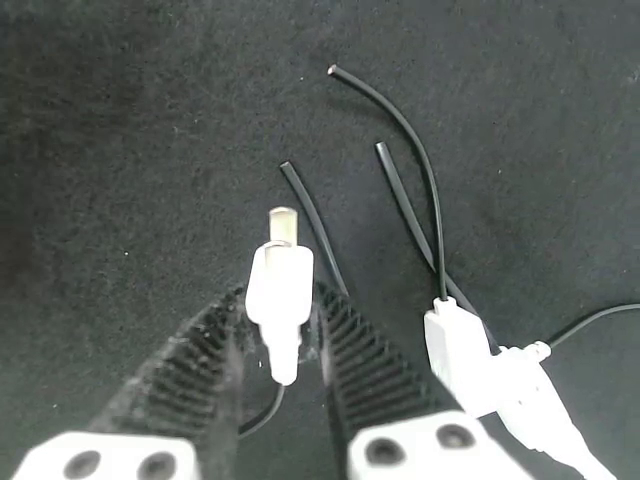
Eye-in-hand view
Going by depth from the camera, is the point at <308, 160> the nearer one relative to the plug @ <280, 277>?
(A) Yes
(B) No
B
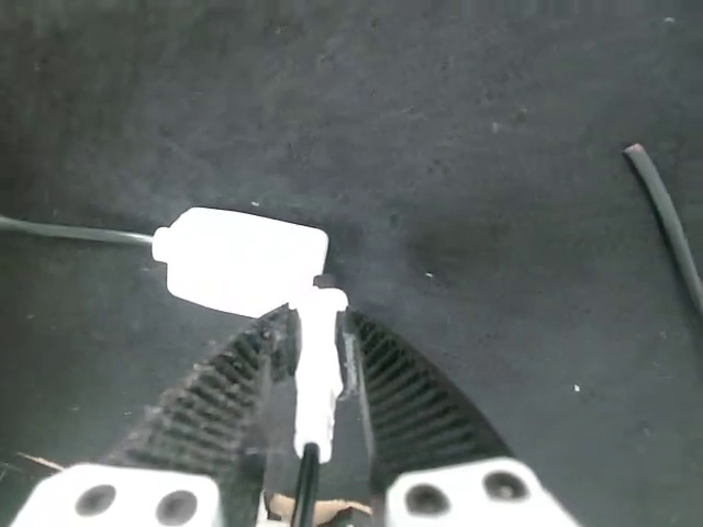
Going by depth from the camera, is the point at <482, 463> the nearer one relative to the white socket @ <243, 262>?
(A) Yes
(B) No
A
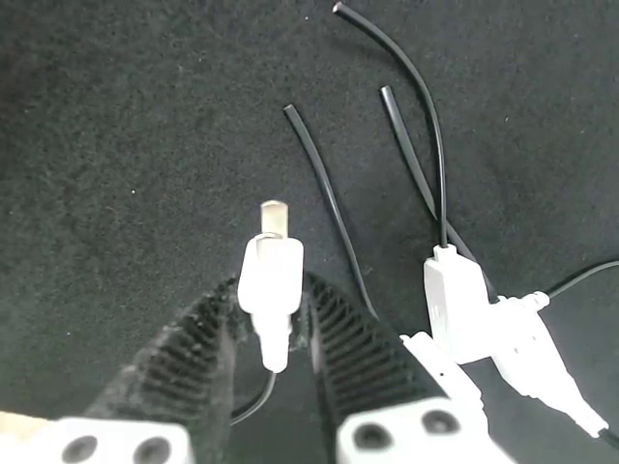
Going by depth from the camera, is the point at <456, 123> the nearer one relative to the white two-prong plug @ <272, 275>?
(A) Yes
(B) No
B
